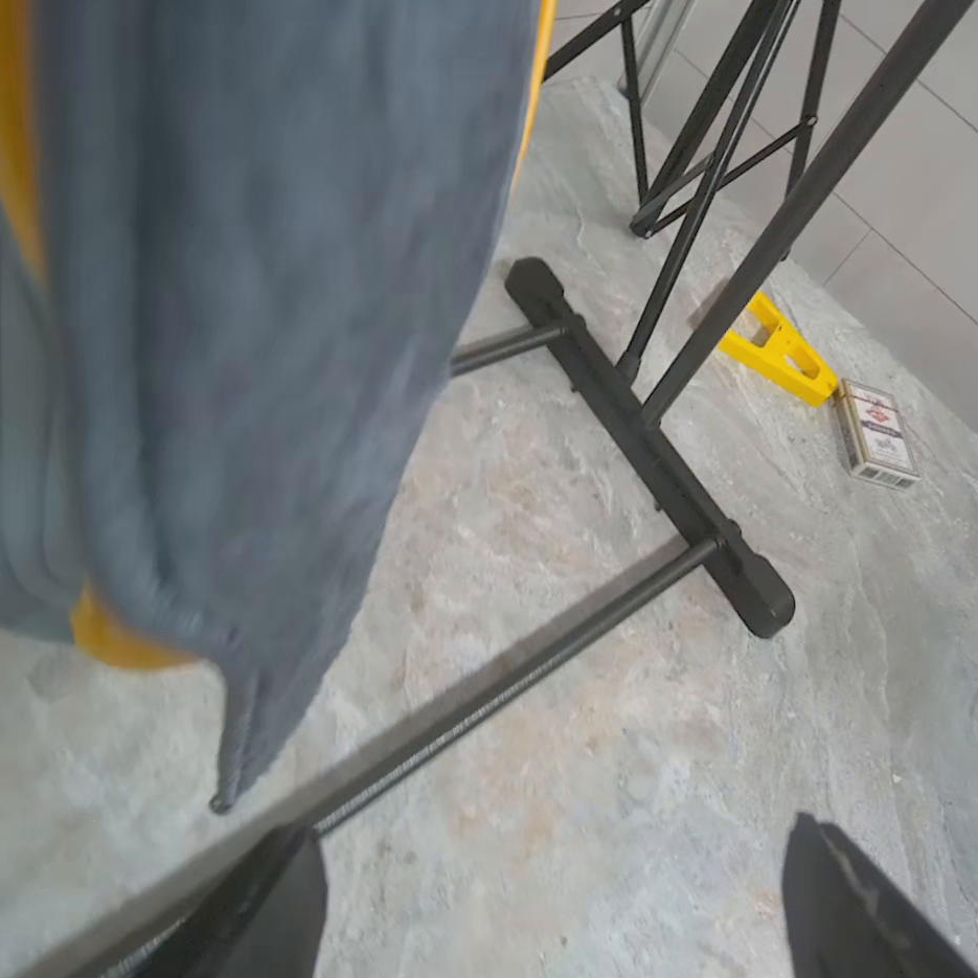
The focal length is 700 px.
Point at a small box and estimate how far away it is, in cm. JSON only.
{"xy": [876, 447], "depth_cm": 61.2}
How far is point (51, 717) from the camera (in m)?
0.298
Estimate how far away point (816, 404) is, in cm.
62.9
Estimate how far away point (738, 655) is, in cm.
45.5
